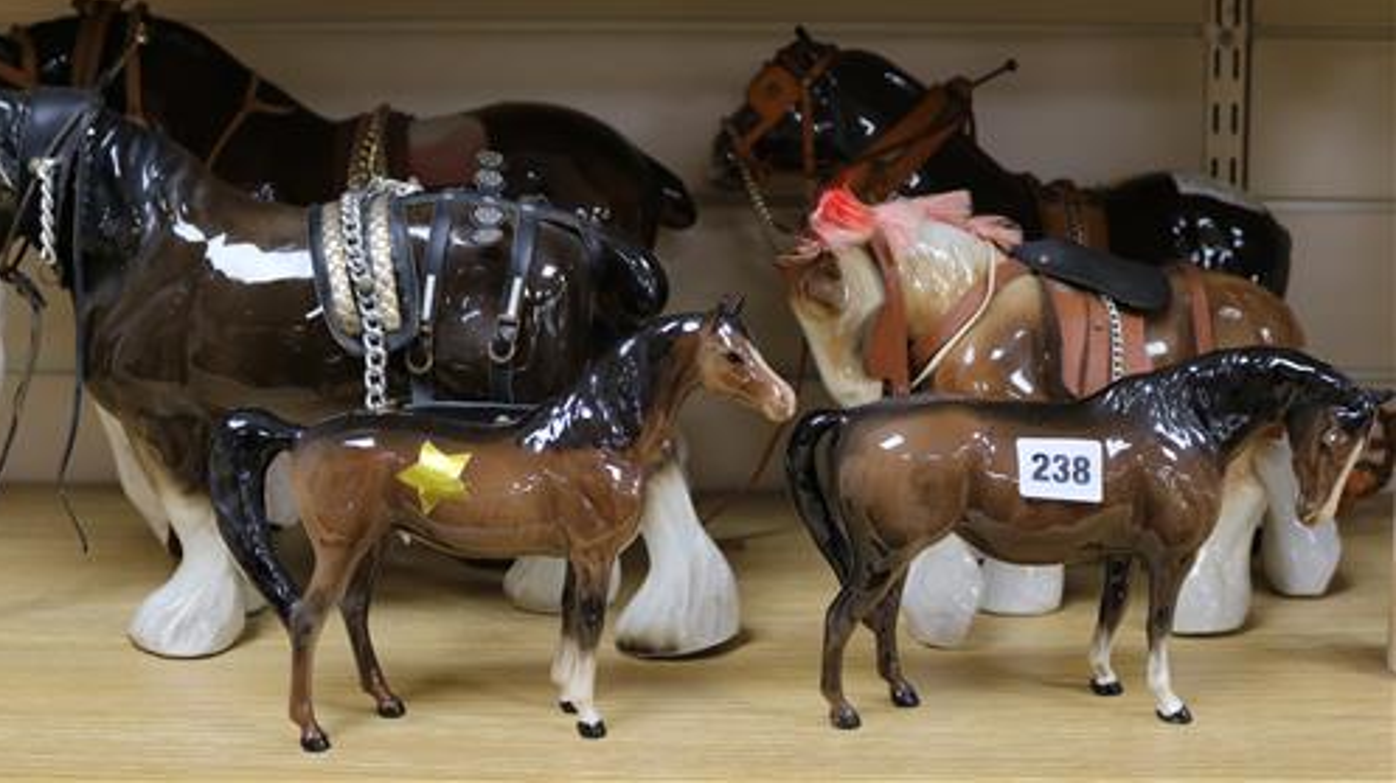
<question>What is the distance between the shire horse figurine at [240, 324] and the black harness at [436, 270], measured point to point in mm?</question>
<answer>89 millimetres</answer>
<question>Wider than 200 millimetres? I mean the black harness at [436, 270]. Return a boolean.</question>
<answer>False</answer>
